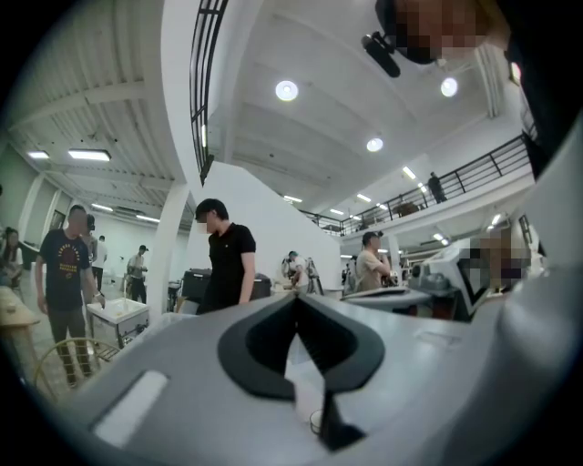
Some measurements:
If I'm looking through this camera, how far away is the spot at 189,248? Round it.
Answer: 2.3 m.
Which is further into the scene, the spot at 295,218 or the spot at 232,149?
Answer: The spot at 232,149.
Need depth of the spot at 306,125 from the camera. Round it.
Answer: 4.4 m.
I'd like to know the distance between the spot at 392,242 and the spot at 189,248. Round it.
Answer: 5.9 m.
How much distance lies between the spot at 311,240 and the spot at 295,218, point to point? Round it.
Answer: 0.8 m.
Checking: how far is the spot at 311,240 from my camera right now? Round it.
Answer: 3.8 m.
